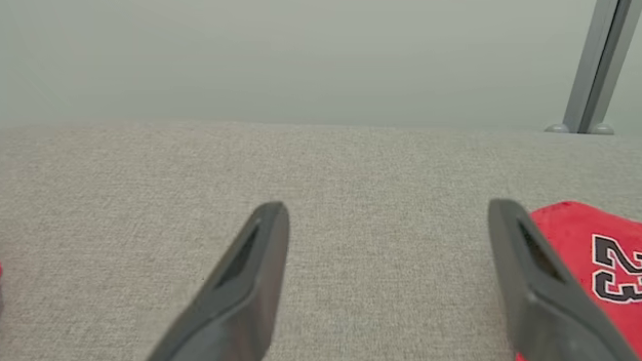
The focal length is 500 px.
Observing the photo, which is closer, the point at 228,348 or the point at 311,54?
the point at 228,348

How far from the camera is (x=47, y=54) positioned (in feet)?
2.391

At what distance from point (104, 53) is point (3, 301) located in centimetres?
52.5

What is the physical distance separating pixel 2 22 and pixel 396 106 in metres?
0.528

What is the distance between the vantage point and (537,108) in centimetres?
70.1

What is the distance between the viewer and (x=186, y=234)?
304 mm

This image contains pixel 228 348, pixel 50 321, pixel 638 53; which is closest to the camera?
pixel 228 348

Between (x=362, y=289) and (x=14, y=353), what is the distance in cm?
15.7

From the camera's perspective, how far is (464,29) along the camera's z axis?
0.651 metres

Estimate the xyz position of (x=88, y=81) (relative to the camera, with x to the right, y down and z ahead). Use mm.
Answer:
(-315, -137, 745)

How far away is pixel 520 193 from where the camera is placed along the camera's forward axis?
12.95 inches

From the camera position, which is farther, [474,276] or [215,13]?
[215,13]

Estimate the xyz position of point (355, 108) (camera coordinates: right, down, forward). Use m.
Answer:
(0.052, -0.105, 0.728)

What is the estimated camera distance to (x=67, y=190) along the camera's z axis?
13.92 inches

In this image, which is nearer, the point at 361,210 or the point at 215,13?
the point at 361,210

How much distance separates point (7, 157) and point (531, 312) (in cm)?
42.1

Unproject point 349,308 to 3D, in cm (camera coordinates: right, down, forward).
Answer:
(1.5, 6.3, 24.9)

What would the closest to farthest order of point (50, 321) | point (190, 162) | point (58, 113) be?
point (50, 321), point (190, 162), point (58, 113)

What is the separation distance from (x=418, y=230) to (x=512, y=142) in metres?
0.159

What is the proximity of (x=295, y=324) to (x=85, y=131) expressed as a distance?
28.8 cm

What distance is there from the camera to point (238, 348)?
0.080m

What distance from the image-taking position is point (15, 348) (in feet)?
0.791

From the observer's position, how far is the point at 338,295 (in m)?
0.255
